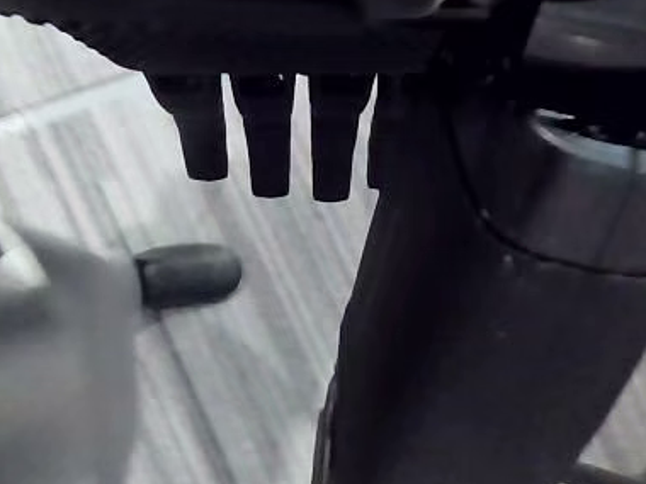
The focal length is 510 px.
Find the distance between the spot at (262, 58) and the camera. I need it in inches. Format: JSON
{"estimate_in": 2.9}
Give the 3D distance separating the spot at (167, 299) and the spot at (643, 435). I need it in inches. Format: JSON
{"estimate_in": 26.2}
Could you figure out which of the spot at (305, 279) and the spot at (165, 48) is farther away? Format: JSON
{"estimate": "spot at (305, 279)"}
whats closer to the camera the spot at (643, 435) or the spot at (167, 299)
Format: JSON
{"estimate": "spot at (167, 299)"}
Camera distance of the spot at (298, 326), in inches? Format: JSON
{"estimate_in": 24.9}
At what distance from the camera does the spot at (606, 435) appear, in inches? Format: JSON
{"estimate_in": 27.6}
